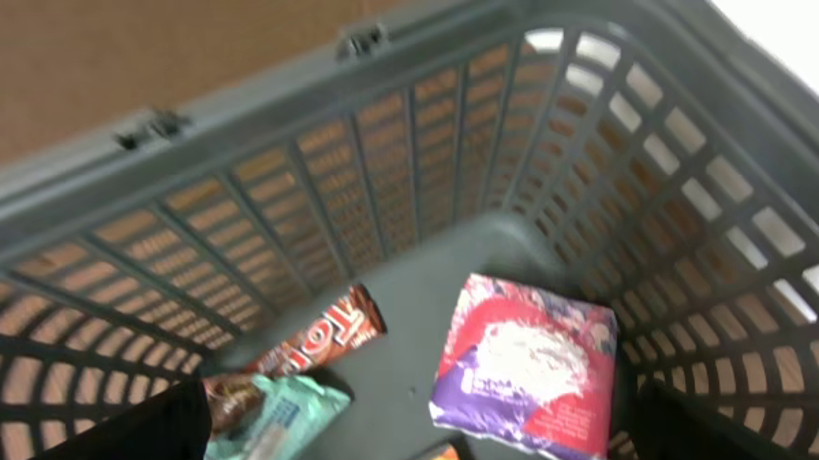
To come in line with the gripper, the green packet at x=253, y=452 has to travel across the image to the right.
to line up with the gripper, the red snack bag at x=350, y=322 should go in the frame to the right.
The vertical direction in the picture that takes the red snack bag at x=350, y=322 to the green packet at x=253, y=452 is down.
